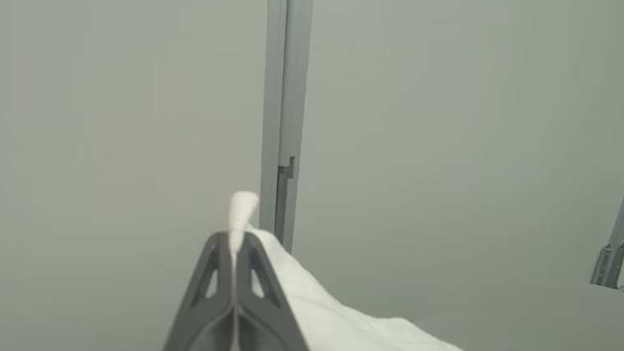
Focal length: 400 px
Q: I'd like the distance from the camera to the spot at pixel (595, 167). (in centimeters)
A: 109.2 cm
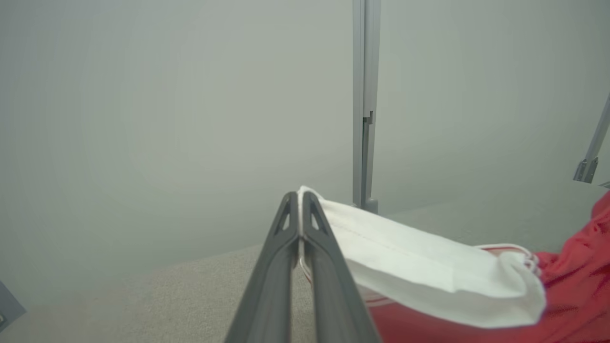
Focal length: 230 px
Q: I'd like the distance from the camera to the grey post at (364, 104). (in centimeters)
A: 62.4 cm
